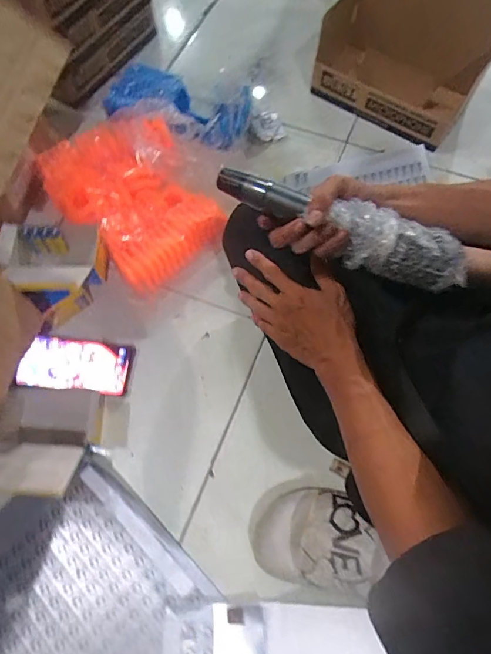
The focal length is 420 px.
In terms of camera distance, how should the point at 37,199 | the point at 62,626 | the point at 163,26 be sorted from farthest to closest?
the point at 163,26 > the point at 37,199 > the point at 62,626

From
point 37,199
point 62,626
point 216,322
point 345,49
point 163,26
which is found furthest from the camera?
point 163,26

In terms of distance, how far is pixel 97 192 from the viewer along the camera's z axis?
0.619m

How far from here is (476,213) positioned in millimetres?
401

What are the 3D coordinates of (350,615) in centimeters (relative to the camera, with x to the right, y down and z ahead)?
(11.6, 31.9, 46.2)

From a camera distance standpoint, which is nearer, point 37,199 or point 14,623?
point 14,623

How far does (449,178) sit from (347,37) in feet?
1.177

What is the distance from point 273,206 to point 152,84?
1.559 ft

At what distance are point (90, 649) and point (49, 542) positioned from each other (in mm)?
130

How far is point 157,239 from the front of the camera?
0.616m

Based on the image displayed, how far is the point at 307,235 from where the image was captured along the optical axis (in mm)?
431

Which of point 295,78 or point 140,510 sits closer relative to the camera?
point 140,510

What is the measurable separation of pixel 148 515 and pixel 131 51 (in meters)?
0.884

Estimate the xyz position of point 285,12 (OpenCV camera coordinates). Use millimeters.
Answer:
(93, -730, 969)

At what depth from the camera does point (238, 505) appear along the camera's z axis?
0.542 meters

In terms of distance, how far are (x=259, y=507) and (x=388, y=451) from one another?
239 mm

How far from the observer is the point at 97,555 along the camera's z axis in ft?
1.704

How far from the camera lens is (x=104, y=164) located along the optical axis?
0.639m

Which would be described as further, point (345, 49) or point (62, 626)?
point (345, 49)

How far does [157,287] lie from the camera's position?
63.2cm

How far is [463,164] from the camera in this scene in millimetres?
782

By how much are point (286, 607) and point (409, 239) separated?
0.431 metres

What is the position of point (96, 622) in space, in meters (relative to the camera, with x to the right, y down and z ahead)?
(-0.174, 0.345, 0.488)
